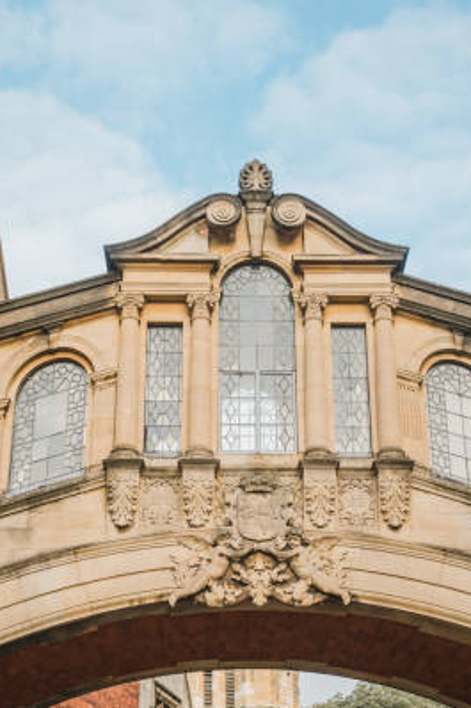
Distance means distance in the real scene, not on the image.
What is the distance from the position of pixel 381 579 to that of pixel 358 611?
1.59 ft

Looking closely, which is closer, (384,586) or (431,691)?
(384,586)

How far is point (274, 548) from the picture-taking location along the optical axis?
12.0m

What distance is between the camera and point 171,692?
27.0 meters

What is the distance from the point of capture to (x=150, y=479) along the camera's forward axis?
12.4m

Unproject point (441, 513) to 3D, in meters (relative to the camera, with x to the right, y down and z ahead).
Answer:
(2.26, 1.74, 12.15)

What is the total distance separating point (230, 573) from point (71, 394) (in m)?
2.94

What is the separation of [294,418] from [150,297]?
2.27 m

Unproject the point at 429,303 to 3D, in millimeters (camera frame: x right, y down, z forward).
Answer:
(2308, -602, 13289)

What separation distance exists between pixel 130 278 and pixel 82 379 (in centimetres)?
135

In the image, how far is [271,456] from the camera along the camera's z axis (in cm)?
1270

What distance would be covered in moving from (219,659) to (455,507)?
4242 millimetres

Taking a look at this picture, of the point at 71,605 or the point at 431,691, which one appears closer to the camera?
the point at 71,605

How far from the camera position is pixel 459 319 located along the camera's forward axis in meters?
13.2

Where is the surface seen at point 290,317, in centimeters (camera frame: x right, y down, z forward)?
(67, -44, 1350)

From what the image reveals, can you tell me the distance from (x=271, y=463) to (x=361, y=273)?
2.63 meters

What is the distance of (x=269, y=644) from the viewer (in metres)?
14.1

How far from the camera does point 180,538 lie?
12.1 m

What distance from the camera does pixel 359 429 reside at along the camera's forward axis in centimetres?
1290

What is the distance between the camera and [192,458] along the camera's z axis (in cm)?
1237
